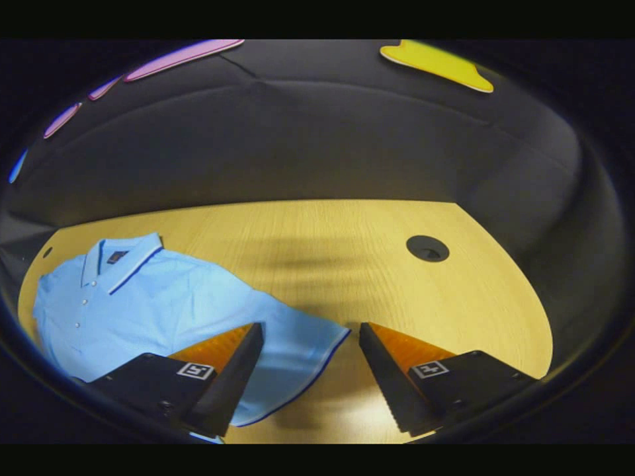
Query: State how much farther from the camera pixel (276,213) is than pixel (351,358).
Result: It's 16.1 cm farther away.
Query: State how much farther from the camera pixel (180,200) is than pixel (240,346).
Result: It's 19.9 cm farther away.
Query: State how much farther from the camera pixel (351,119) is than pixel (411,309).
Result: It's 5.0 cm farther away.
